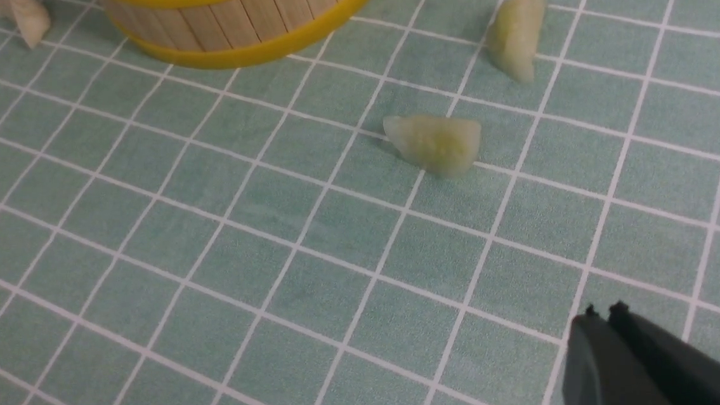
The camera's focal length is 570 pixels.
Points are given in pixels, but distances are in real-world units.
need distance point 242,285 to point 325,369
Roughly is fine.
7 cm
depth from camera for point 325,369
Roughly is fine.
28 cm
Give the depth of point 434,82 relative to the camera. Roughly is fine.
35 cm
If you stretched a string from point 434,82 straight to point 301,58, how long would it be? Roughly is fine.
9 cm
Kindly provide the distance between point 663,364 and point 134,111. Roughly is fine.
37 cm
